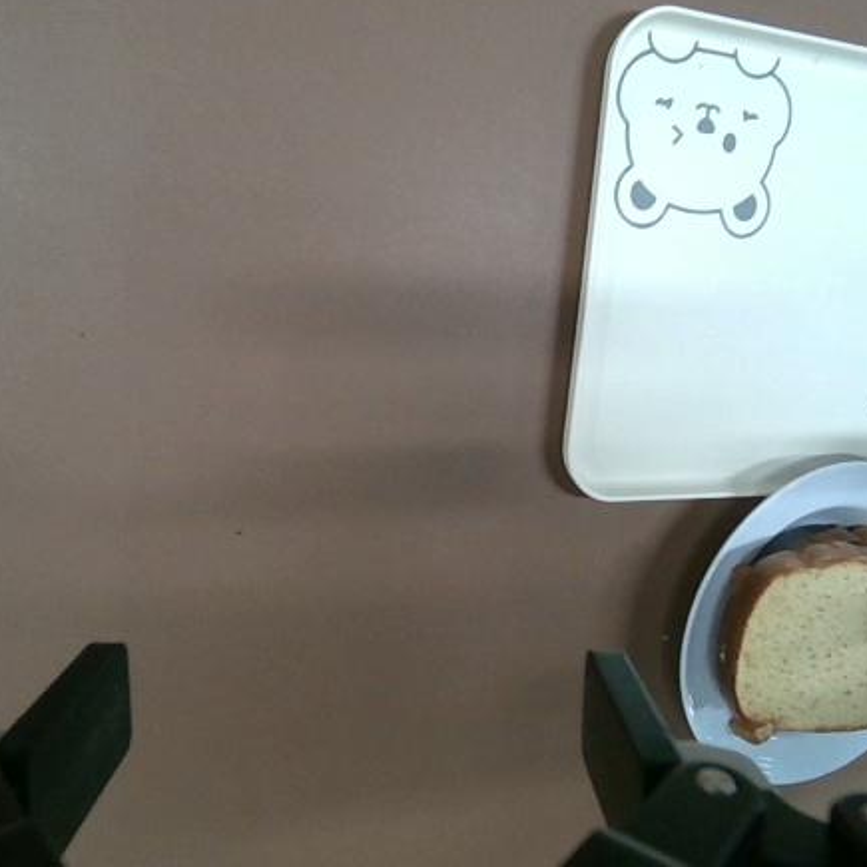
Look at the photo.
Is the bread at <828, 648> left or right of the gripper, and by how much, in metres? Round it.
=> For the bread at <828, 648>: 0.25m to the right.
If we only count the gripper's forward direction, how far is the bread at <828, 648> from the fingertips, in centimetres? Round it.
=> About 27cm along the axis.
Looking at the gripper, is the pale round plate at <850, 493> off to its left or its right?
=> I'm going with right.
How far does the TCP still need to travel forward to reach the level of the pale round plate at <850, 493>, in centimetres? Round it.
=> Around 32cm to go.
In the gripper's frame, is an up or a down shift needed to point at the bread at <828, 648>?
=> It's down in the gripper's frame.
